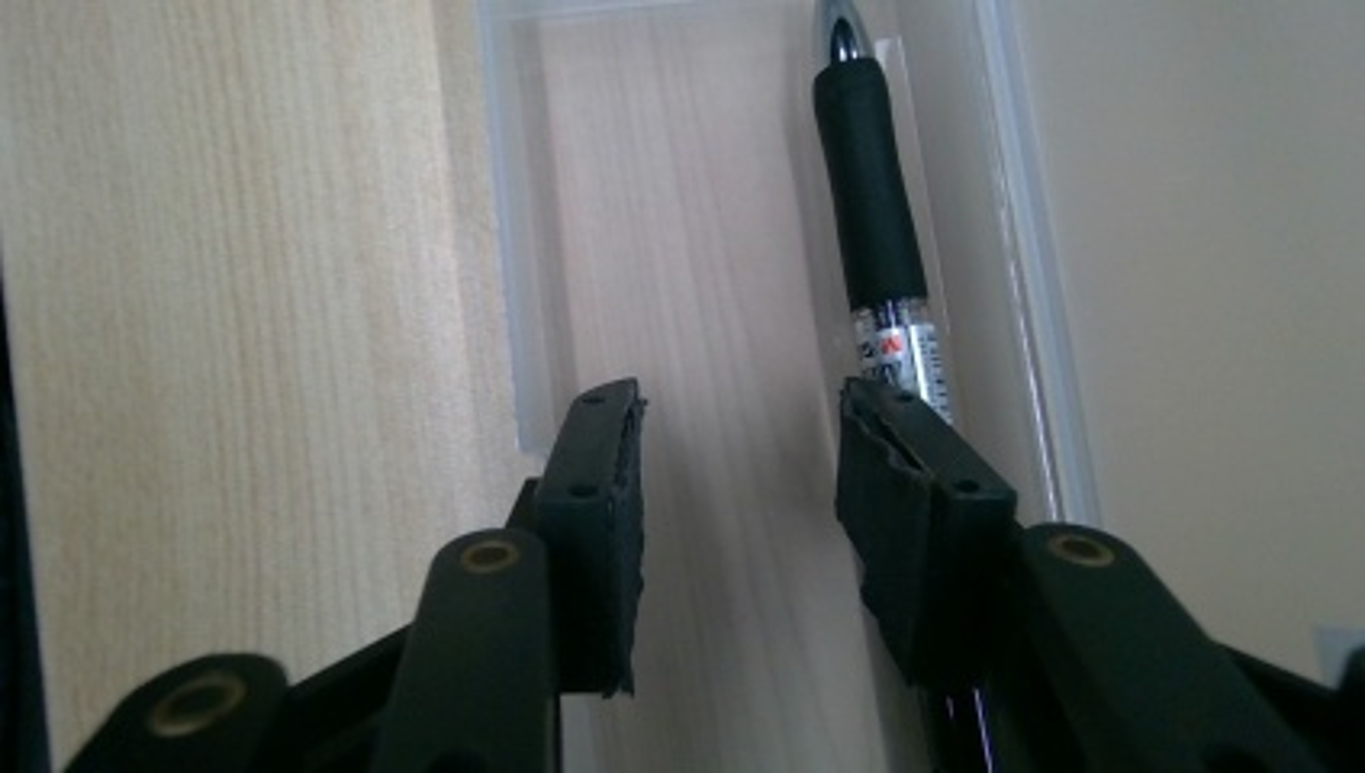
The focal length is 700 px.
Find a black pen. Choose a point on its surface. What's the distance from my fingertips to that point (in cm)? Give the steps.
Where the fingertips would meet: pixel (736, 427), depth ≈ 11.2 cm
Black pen: pixel (880, 246), depth ≈ 9.5 cm
Forward = object depth - fingertip depth = 9.5 - 11.2 = -1.7 cm
Right of the fingertips ≈ 1.8 cm
Down from the fingertips ≈ -2.6 cm
Straight-line distance = √(forward² + right² + down²) = √((-1.7)² + 1.8² + (-2.6)²) = 3.6 cm
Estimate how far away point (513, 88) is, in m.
0.117
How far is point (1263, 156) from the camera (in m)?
0.121
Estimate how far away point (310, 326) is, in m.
0.113
